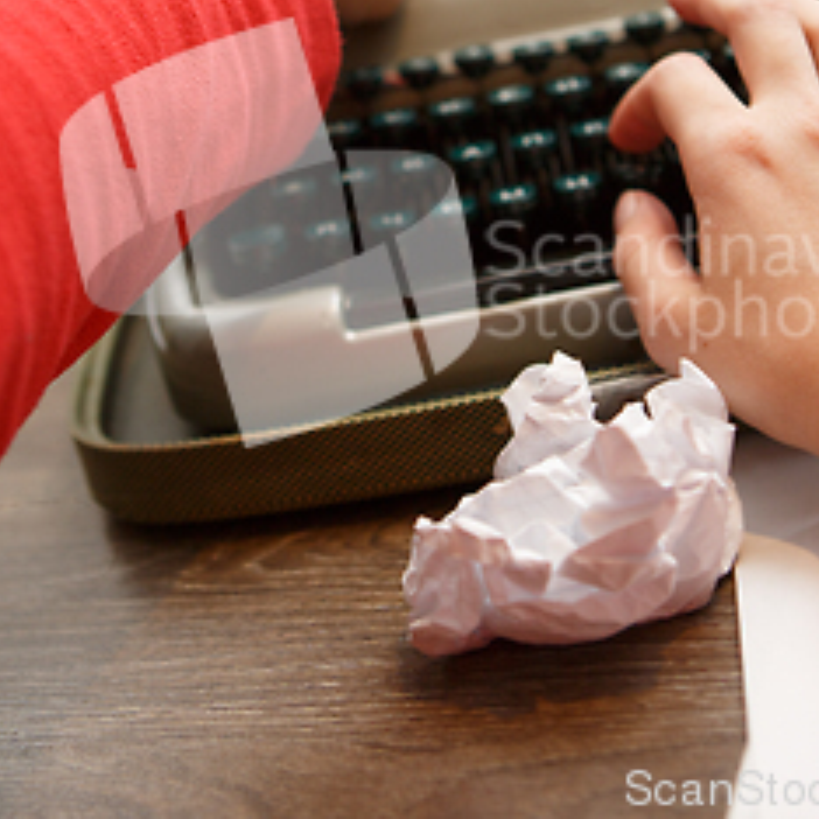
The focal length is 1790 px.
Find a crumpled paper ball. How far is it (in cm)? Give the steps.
Pixel: (582, 519)
Edges: (411, 628), (729, 425)
Span in pixels = √((729 − 411)² + (628 − 425)²) = 377 px
Physical span ≈ 8.4 cm
Distance = focal length × physical span / span in pixels = 1790 × 8.4 / 377 = 39.9 cm
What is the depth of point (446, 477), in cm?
46.6
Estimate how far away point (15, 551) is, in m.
0.493
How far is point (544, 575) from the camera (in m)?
0.391
